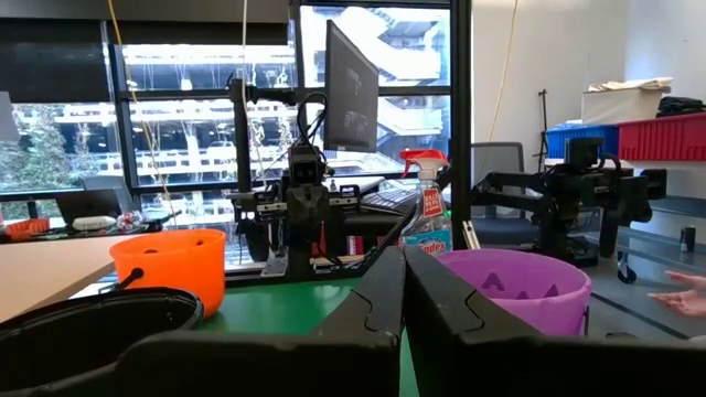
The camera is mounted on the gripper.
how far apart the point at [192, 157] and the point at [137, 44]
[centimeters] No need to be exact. approximately 106 centimeters
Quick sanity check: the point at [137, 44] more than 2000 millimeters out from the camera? yes
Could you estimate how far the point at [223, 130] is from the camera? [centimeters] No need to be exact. approximately 334 centimeters
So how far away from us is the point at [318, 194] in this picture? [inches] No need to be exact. approximately 24 inches
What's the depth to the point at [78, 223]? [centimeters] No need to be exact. approximately 184 centimeters
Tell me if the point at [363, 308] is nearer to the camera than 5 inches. yes
